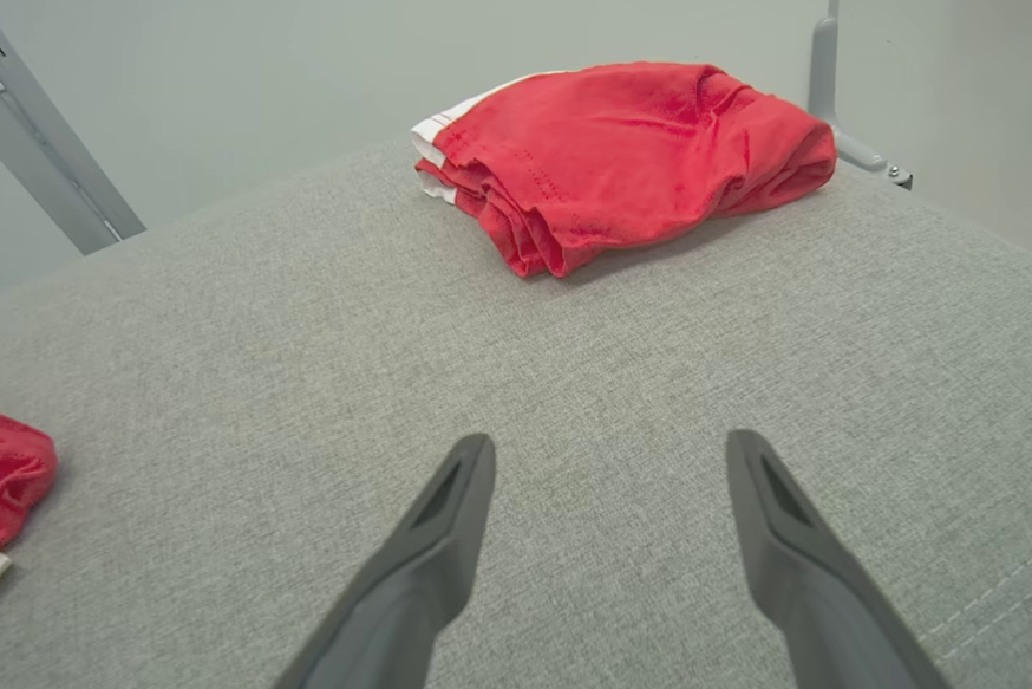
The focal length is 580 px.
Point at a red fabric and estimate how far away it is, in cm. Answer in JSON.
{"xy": [602, 155], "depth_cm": 25.4}
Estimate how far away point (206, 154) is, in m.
0.65
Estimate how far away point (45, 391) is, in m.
0.25
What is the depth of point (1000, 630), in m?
0.16
